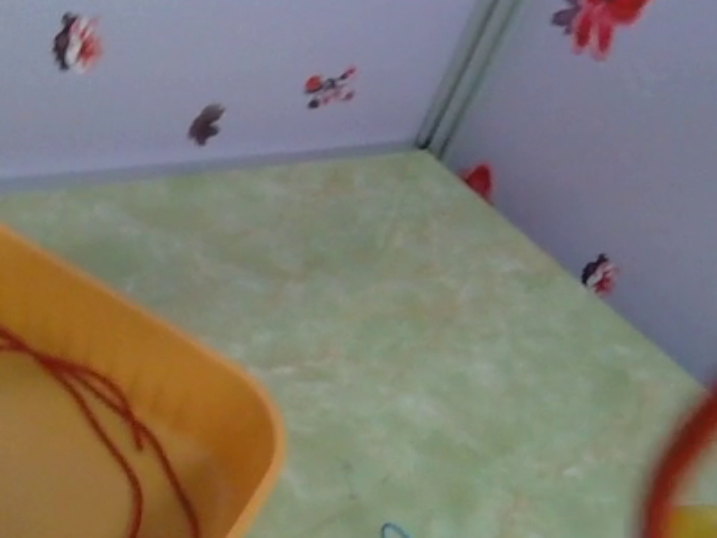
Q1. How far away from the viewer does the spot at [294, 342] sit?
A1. 47.8 cm

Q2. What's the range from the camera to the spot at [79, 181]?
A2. 54.9 cm

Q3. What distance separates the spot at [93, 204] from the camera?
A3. 51.2 cm

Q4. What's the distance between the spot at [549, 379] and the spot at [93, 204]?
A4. 37.0 cm

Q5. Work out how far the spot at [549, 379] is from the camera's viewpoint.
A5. 54.8 cm

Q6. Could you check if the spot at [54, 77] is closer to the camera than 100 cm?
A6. Yes

